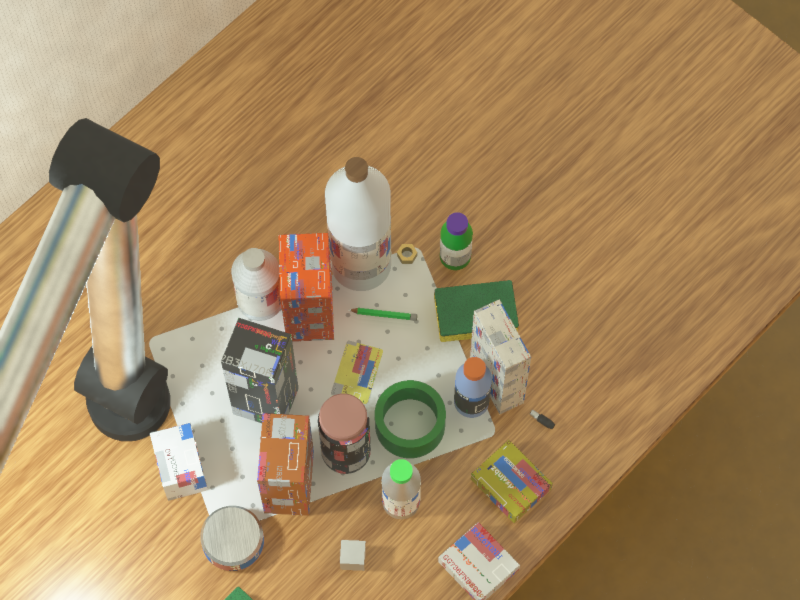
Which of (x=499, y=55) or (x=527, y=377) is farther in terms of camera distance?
(x=499, y=55)

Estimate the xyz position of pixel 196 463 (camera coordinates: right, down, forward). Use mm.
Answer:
(-276, 222, 2734)

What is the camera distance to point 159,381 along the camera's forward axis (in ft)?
9.01

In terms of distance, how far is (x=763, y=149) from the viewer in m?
2.99

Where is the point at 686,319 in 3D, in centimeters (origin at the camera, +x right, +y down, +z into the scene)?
(41.1, 2.8, 288.6)

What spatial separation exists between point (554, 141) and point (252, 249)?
1.697 feet

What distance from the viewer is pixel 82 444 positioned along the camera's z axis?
2814mm

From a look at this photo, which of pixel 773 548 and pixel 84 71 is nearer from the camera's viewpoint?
pixel 84 71

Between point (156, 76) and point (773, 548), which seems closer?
point (156, 76)

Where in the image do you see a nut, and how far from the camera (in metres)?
(404, 249), 2.920 metres

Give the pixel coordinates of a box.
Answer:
[479, 563]

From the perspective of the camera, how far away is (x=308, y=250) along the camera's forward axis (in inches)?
108.47

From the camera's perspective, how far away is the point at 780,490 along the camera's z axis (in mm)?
3494

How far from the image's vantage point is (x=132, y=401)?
106.30 inches

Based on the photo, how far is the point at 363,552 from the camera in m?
2.72

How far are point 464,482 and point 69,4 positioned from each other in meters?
0.84

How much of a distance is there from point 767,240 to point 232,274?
78.2cm

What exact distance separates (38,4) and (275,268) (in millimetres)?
487

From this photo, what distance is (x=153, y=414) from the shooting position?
2793 mm
